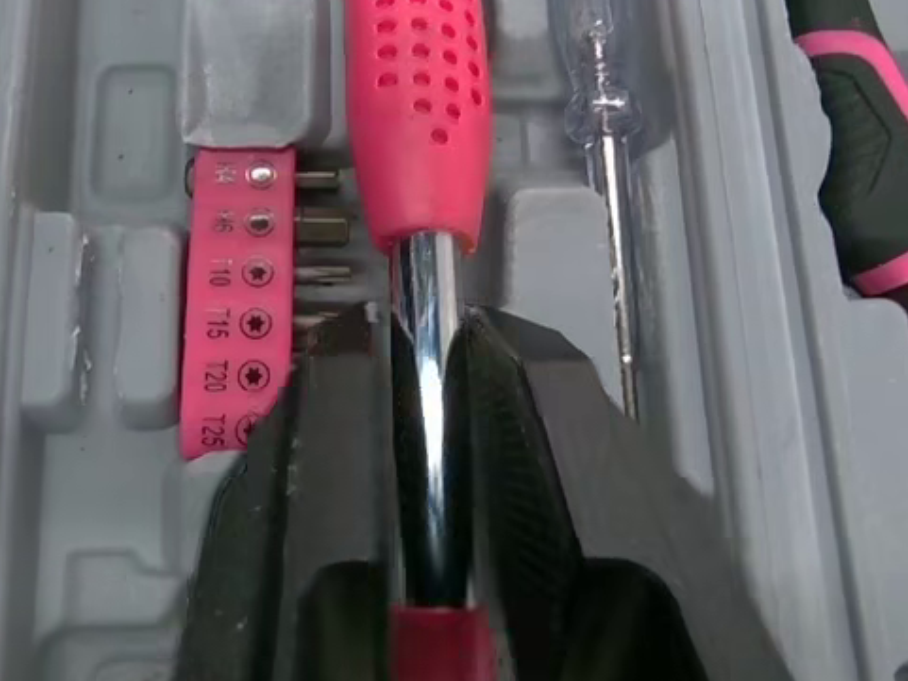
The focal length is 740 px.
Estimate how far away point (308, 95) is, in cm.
11.6
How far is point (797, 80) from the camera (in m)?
0.12
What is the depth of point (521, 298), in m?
0.11
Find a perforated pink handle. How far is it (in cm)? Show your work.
Pixel: (416, 34)
Opposite edges: (348, 32), (482, 29)
Size in the image = √((482 - 348)² + (32 - 29)²) = 134 px
Real size ≈ 2.0 cm
Depth = focal length · real size / size in the image = 740 · 2.0 / 134 = 11.0 cm
